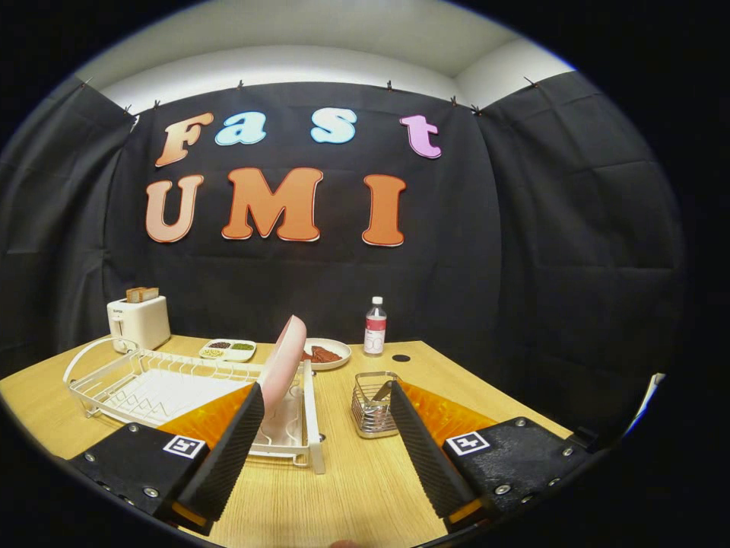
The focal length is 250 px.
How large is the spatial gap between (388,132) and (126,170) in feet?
3.835

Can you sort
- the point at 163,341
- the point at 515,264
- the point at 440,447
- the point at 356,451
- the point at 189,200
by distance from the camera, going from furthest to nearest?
the point at 515,264 → the point at 189,200 → the point at 163,341 → the point at 356,451 → the point at 440,447

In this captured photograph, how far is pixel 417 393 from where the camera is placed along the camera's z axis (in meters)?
0.123

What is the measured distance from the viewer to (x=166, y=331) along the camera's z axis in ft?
1.837

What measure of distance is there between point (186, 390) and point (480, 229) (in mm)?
1080

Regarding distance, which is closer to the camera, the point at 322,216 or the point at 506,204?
the point at 322,216

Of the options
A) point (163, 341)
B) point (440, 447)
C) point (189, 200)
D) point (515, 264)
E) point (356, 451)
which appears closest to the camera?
point (440, 447)

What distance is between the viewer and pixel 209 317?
0.730 metres

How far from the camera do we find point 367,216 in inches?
33.09

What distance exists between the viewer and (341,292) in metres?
0.824

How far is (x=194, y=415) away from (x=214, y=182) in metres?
0.918

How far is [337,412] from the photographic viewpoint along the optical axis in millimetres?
373

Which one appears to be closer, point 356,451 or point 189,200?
point 356,451

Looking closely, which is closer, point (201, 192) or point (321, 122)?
point (201, 192)

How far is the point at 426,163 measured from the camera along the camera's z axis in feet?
2.916

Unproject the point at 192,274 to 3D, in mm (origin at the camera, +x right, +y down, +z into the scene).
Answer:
(-595, -5, 715)

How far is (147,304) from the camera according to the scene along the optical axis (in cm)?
46.8

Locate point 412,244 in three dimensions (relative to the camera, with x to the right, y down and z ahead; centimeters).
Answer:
(17.2, -12.0, 87.6)

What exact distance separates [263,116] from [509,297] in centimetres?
128.6

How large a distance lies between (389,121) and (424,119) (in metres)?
0.179

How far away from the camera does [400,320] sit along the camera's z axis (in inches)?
34.23

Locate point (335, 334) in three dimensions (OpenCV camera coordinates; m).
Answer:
(-0.096, 0.236, 0.821)

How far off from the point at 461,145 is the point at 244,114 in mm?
935
